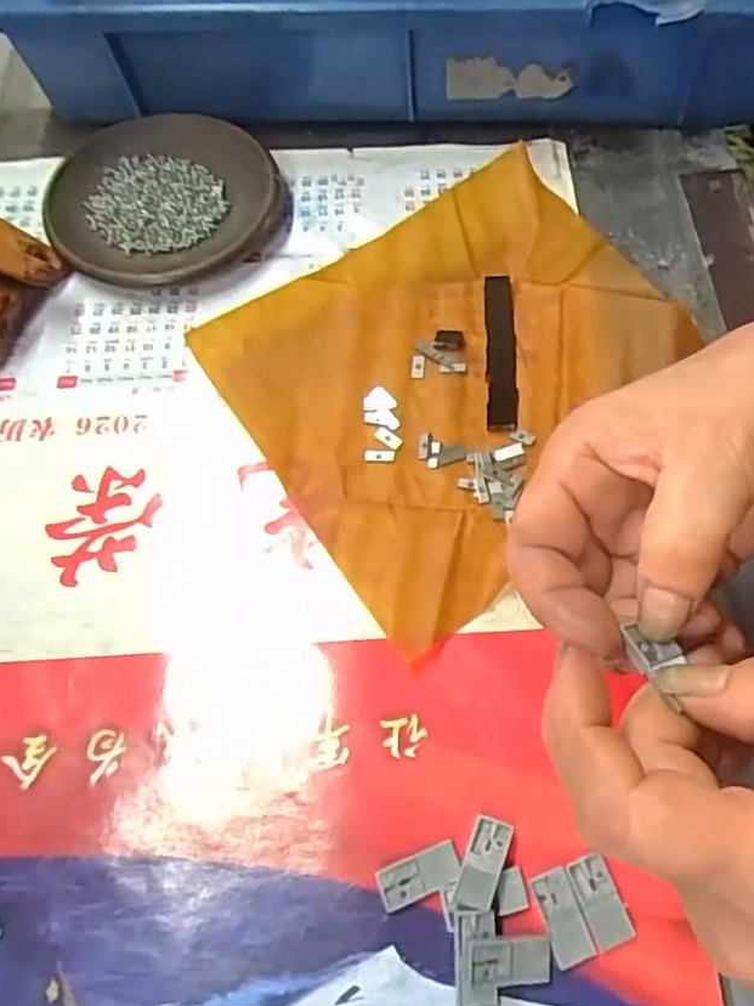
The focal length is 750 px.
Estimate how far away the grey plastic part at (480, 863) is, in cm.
25.5
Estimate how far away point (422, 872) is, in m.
0.253
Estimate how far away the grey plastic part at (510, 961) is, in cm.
24.1
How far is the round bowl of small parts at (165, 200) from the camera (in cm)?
39.2
